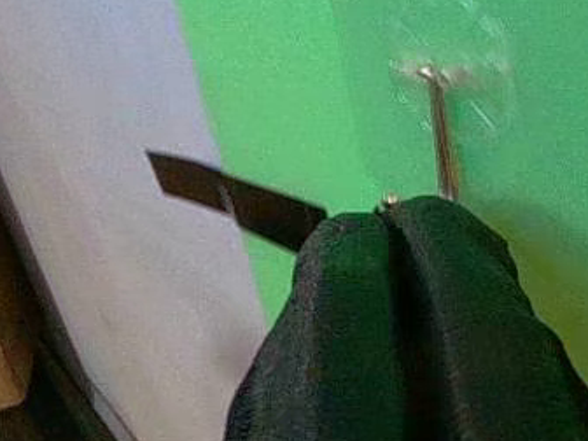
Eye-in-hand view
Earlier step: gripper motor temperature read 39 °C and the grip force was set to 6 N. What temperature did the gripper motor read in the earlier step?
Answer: 39 °C
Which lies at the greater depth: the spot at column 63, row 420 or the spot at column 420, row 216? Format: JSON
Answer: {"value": "spot at column 63, row 420"}
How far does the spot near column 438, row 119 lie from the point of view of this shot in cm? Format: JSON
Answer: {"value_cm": 11.5}
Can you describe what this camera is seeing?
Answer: Two dark, cloth-covered gripper fingers reach up from the bottom towards a bright green surface. A thin metal rod on a clear round backing is above them, and a flat dark strip sticks out to their left. A pale surface runs down the left side.
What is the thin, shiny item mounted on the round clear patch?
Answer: It looks like a metal hook or peg on a clear round backing.
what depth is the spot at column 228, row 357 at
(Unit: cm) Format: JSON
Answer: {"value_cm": 28.2}
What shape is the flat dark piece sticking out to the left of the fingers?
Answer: It is a long, thin, flat strip, roughly rectangular.
